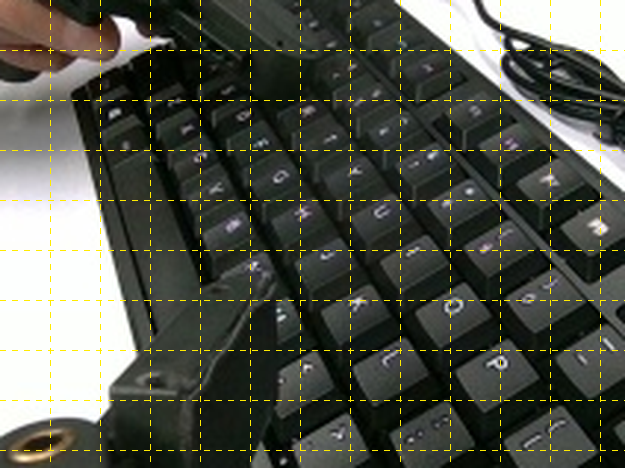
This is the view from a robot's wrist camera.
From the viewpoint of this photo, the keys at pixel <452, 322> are 0.143 meters away.
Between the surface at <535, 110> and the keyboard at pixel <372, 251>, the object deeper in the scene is the surface at <535, 110>.
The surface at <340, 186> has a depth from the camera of 0.185 meters.
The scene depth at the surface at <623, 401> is 0.119 meters.
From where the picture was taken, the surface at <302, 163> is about 0.204 meters away.
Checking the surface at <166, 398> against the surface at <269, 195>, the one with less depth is the surface at <166, 398>.
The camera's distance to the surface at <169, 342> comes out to 0.077 meters.
